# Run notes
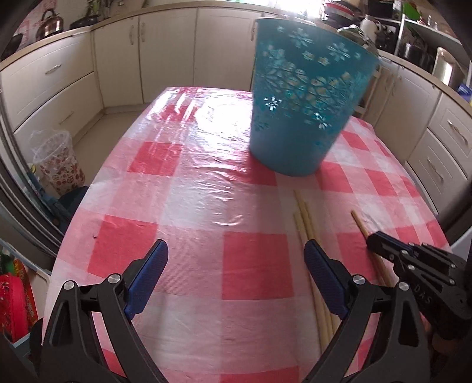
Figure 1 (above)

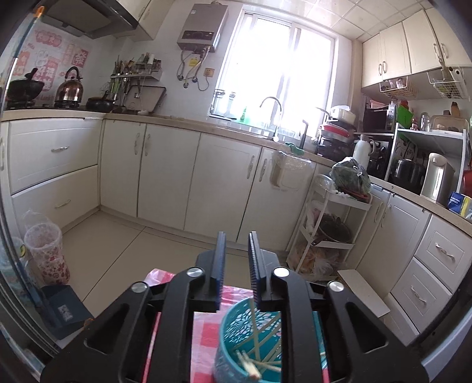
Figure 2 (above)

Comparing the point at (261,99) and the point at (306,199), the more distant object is the point at (261,99).
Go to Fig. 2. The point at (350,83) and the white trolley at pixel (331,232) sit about 1.55 metres from each other.
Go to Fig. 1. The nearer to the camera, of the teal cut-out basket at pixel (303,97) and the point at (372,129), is the teal cut-out basket at pixel (303,97).
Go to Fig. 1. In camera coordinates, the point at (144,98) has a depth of 1.05 metres.
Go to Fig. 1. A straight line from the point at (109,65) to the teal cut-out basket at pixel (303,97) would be 1.37 metres long.
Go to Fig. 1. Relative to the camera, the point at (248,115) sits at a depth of 0.29 metres.
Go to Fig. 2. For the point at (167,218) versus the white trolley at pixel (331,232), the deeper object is the point at (167,218).
